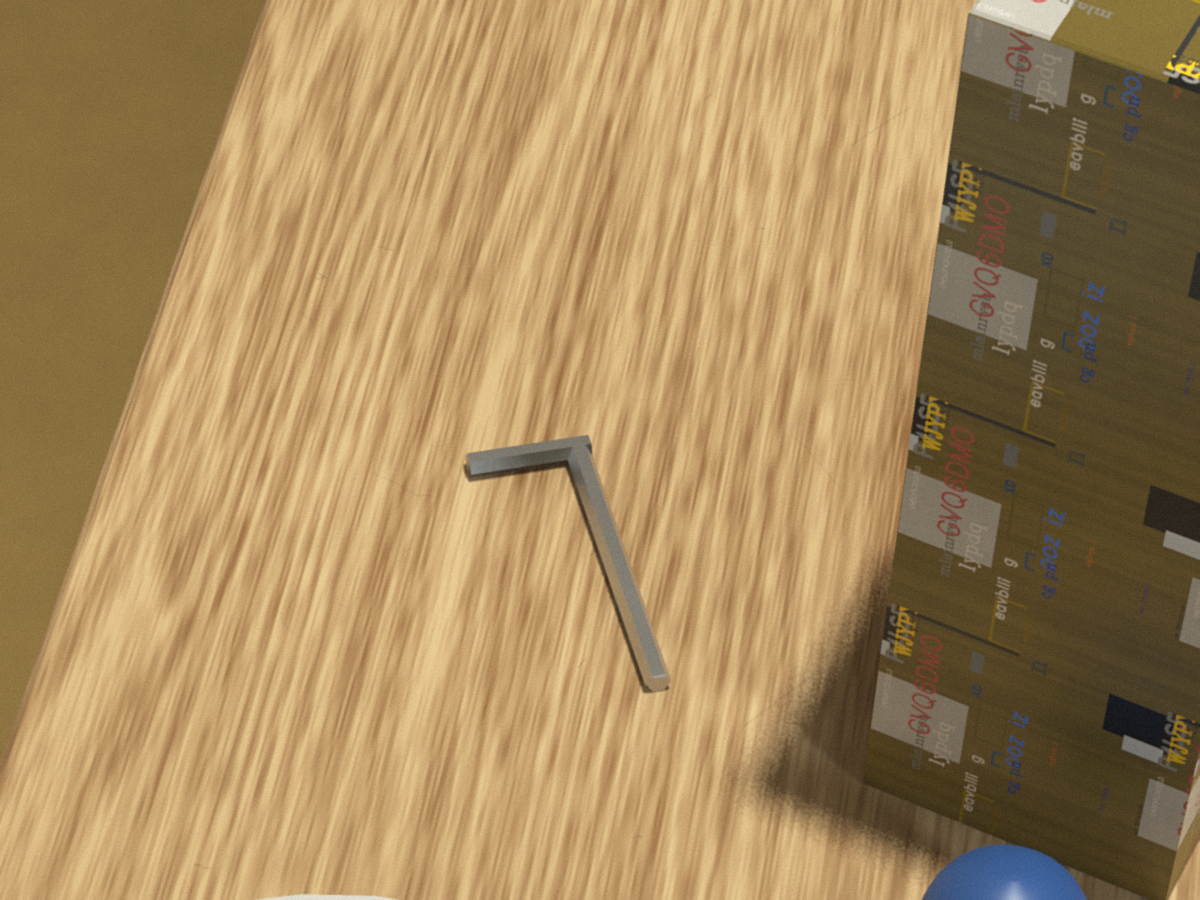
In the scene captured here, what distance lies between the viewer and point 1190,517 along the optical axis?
775mm

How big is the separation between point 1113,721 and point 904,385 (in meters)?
0.15

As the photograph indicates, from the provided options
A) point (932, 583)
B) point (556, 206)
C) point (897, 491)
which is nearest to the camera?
point (932, 583)

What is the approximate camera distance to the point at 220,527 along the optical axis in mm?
915

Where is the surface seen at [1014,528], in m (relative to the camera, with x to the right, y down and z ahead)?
(0.080, 0.015, 0.799)

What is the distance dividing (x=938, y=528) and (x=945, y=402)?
3.4cm

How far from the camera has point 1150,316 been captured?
2.452 ft

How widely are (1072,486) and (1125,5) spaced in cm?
10.4

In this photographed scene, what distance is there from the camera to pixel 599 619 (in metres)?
0.90

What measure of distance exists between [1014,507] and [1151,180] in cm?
9.2

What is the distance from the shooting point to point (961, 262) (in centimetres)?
76.0

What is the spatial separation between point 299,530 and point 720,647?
97mm

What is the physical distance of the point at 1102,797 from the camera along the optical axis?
838 mm

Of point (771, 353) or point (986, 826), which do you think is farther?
point (771, 353)

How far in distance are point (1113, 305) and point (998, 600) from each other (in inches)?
3.40

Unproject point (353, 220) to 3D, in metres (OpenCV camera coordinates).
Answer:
(-0.059, -0.054, 0.986)

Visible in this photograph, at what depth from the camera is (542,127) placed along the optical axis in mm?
1012

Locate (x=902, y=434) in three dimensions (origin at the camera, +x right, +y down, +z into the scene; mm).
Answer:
(69, -4, 944)

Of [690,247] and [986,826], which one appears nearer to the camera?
[986,826]

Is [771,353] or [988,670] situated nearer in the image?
[988,670]

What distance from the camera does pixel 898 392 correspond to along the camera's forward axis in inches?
37.53

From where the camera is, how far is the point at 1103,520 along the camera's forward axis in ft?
2.58

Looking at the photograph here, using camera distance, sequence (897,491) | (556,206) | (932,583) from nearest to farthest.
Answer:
(932,583) < (897,491) < (556,206)
